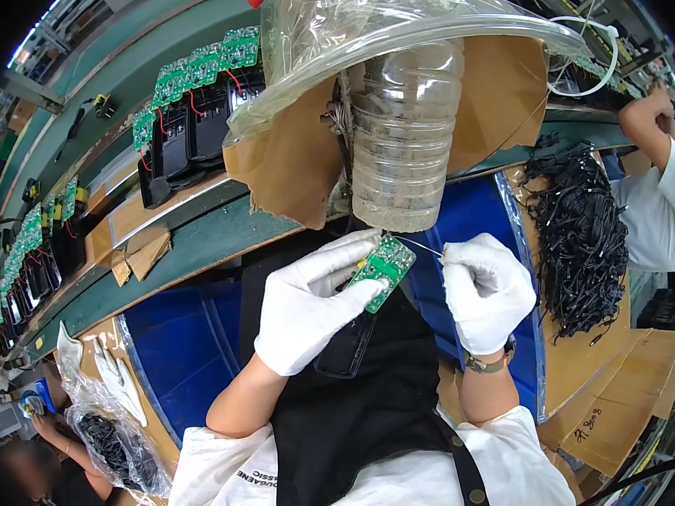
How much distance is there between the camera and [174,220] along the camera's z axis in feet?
0.936

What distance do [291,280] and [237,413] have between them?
19.5 cm

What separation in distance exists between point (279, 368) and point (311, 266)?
9.0 centimetres

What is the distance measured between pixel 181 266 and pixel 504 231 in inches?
18.57

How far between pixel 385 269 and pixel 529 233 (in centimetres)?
28.1

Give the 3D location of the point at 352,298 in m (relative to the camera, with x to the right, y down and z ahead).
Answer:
(0.012, 0.035, 0.196)

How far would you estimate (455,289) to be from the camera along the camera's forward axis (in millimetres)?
175

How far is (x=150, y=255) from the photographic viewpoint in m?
0.279

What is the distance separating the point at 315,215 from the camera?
0.913 ft

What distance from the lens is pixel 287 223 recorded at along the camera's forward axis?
0.969 ft

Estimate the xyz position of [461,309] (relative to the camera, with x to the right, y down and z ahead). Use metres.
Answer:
(0.093, 0.041, 0.175)

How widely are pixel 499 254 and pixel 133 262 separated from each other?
423 millimetres

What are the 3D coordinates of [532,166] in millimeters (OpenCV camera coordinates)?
(311, -147, 313)

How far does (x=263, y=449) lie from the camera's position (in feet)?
0.744

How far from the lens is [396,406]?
30.1 centimetres

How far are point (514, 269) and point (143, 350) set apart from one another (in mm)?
526

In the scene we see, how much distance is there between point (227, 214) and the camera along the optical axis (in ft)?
0.966

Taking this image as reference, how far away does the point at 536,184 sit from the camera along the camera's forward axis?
1.082ft
